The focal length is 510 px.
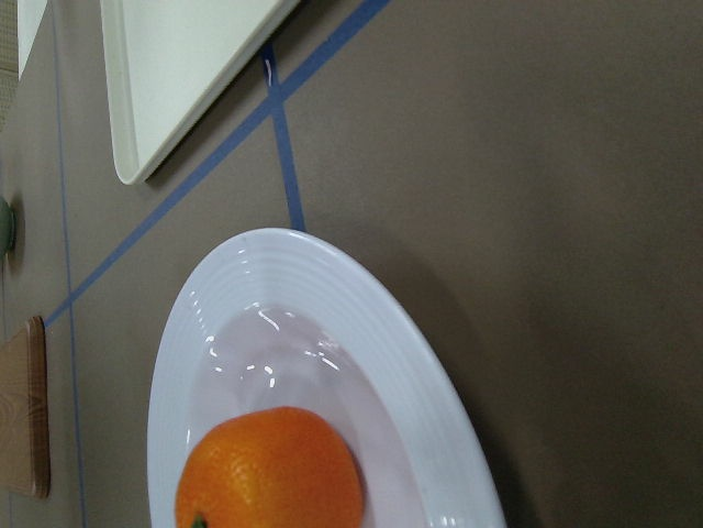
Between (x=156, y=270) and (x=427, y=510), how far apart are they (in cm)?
28.7

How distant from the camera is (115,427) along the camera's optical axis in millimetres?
429

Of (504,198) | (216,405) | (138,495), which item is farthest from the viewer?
(138,495)

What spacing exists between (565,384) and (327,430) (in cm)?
9.1

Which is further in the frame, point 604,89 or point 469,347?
point 469,347

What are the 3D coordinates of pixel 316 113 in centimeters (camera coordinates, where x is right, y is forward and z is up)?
(-1.7, 23.3, 6.8)

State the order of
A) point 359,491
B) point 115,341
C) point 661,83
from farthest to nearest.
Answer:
point 115,341 > point 359,491 > point 661,83

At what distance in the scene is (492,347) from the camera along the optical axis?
164 millimetres

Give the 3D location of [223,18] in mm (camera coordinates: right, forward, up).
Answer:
(-75, 295, 142)

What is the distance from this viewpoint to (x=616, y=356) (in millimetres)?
136

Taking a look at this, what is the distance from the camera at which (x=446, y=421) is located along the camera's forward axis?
0.435 feet

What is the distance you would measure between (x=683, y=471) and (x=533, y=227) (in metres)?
0.074

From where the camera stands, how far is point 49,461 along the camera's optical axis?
0.586m

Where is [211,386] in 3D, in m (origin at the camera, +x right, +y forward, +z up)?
(-0.070, 0.252, -0.062)

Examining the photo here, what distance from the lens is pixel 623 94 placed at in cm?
13.6

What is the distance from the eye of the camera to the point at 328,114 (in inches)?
8.91

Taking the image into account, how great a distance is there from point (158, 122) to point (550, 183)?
0.298 m

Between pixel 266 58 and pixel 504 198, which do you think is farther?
pixel 266 58

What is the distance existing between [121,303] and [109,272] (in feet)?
0.130

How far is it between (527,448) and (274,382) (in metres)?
0.117

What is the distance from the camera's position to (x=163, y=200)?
36.2cm

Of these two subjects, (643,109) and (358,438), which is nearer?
(643,109)

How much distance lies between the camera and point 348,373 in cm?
19.4
